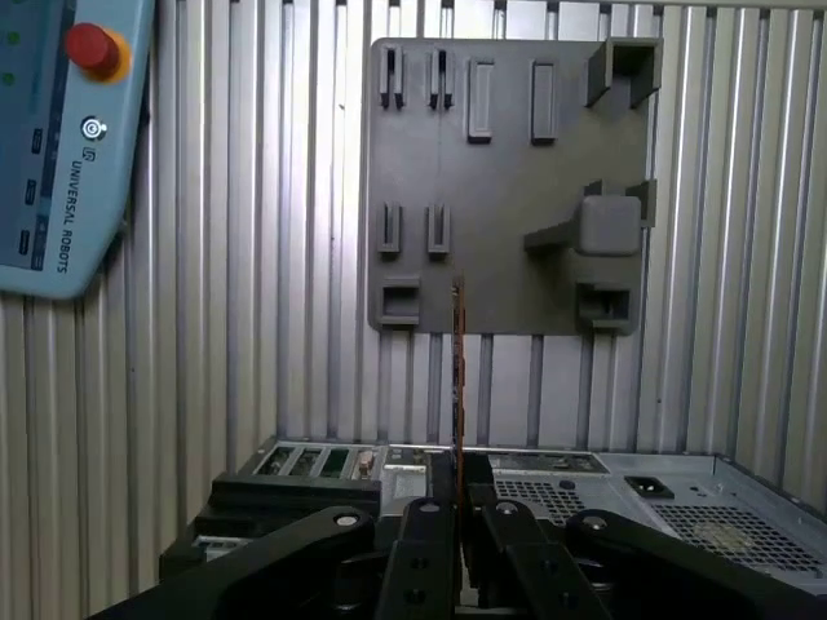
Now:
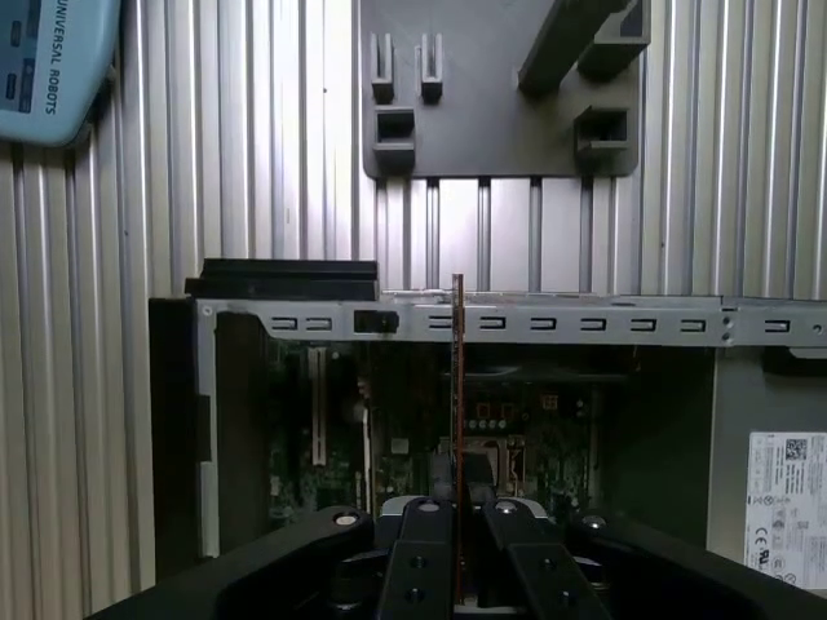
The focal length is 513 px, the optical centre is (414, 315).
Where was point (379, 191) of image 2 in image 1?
[383, 341]
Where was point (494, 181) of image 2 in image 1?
[496, 336]
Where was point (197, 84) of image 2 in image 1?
[205, 233]
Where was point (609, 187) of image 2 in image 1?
[609, 345]
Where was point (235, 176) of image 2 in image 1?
[242, 323]
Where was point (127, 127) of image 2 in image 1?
[136, 271]
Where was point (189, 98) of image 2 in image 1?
[197, 246]
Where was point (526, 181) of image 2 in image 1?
[528, 337]
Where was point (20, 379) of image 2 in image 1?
[27, 510]
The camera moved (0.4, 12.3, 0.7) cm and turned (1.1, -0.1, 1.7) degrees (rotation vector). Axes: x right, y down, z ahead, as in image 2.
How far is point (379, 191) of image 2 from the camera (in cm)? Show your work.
Match in image 1: (383, 341)
Lens distortion: small
With the camera's turn undone = (383, 341) rotated by (-1.1, 0.1, -1.7) degrees = (385, 352)
Shift in y = 352 - 191 = 161 px
Pixels from centre = 352 - 315 = 37 px
Depth = (focal length × move down - pixels from centre × move ahead) / shift = (513 × 12.3 - 37 × 0.7) / 161 = (6309.9 - 25.9) / 161 = 6284 / 161 = 39.0 cm
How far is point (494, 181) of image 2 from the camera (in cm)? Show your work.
Match in image 1: (496, 336)
Lens distortion: small
With the camera's turn undone = (496, 336) rotated by (-1.1, 0.1, -1.7) degrees = (498, 343)
Shift in y = 343 - 181 = 162 px
Pixels from centre = 343 - 315 = 28 px
Depth = (focal length × move down - pixels from centre × move ahead) / shift = (513 × 12.3 - 28 × 0.7) / 162 = (6309.9 - 19.6) / 162 = 6290.3 / 162 = 38.8 cm
